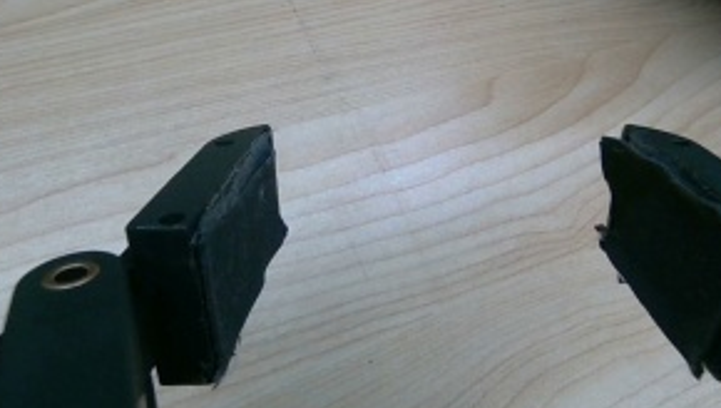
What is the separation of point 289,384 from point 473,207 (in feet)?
0.29

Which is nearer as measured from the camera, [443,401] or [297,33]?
[443,401]

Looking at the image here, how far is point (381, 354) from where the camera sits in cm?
17.2

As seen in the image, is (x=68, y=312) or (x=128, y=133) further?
(x=128, y=133)

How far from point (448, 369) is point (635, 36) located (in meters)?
0.20

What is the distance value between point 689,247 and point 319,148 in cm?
14.7

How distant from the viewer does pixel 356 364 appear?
170 mm

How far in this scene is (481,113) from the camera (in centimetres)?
22.3

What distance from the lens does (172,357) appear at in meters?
0.08

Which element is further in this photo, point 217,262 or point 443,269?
point 443,269

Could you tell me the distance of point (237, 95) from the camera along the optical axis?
21.4 centimetres

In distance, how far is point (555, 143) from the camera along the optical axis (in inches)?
8.68

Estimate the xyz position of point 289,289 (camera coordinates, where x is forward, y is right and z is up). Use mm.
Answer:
(179, -22, -28)

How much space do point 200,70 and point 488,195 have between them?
0.12 metres

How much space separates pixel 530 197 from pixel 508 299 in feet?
0.14

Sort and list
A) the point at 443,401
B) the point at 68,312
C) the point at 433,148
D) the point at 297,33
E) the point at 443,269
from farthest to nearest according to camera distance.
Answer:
the point at 297,33
the point at 433,148
the point at 443,269
the point at 443,401
the point at 68,312

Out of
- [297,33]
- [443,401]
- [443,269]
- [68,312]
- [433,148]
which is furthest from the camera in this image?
[297,33]

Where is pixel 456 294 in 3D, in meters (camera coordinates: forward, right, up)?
(0.184, 0.033, -0.031)

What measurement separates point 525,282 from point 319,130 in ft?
0.31

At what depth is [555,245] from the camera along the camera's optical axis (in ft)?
0.65

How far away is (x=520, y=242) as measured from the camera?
7.71 inches

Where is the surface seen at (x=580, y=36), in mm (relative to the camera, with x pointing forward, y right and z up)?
(254, 109, 83)

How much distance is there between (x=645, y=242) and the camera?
3.54 inches
